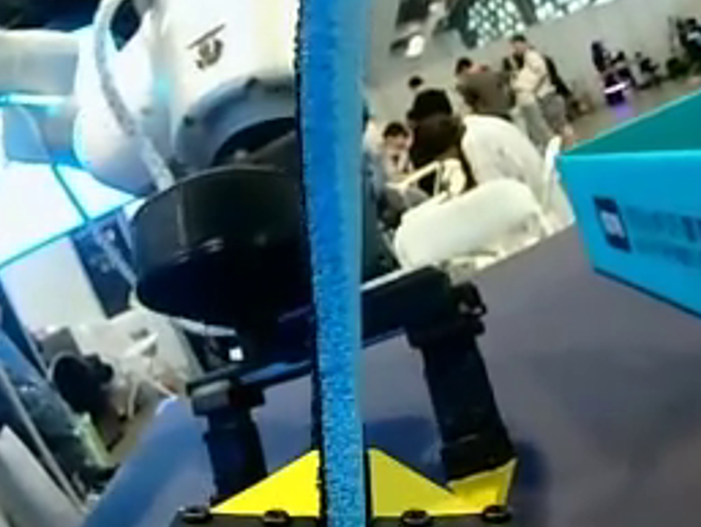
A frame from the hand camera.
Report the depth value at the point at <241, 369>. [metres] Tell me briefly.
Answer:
Around 0.246 metres.
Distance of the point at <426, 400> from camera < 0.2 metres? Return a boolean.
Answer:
false
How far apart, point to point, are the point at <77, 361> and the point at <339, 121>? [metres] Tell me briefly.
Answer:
3.763 metres
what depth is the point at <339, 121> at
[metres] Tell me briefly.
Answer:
I'd estimate 0.070 metres.
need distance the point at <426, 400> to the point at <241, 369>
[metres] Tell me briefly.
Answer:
Estimated: 0.314 metres.
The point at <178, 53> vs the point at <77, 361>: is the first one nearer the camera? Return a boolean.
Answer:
true
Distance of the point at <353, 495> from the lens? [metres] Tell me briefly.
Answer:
About 0.085 metres from the camera.
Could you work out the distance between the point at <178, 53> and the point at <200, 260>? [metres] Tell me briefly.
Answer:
Straight line: 0.132 metres.
